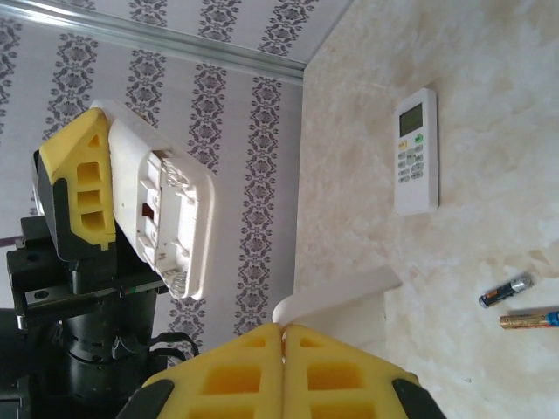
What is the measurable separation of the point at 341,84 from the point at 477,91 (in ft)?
0.999

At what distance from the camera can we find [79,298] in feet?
0.576

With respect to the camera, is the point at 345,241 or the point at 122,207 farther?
the point at 345,241

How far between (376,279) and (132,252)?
14.6 cm

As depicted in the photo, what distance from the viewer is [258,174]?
30.74 inches

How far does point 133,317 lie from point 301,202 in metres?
0.525

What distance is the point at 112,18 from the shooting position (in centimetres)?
70.1

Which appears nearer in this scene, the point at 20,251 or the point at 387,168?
the point at 20,251

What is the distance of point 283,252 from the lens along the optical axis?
2.533ft

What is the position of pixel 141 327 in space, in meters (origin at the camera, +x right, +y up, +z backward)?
(-0.089, -0.073, -0.219)

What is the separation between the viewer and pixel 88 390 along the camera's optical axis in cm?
22.6

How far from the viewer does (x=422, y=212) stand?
0.360 metres

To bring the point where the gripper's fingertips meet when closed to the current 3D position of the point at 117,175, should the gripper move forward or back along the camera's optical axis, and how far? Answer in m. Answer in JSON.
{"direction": "forward", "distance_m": 0.060}

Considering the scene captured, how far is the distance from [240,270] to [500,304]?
1.775 feet

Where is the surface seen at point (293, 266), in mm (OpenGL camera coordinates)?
(30, -120, -775)

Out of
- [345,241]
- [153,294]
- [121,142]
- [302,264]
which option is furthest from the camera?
[302,264]

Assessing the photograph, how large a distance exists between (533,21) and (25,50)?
0.825 metres

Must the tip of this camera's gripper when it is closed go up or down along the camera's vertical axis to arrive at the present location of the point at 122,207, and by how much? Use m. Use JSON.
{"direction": "up", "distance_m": 0.038}

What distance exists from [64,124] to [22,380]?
601 mm

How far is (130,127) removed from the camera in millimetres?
148

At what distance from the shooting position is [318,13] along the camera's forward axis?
653 millimetres

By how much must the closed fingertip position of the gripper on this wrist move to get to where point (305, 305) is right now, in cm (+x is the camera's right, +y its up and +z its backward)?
(0.6, 1.0, -0.2)

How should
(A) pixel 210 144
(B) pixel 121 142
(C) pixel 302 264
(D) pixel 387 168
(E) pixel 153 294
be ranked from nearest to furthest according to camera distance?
1. (B) pixel 121 142
2. (E) pixel 153 294
3. (D) pixel 387 168
4. (C) pixel 302 264
5. (A) pixel 210 144

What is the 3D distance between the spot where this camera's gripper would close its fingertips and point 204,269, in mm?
44

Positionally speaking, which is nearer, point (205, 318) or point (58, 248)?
point (58, 248)

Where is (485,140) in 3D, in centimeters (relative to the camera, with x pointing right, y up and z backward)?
(17.7, 6.2, -29.4)

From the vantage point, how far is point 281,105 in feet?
2.695
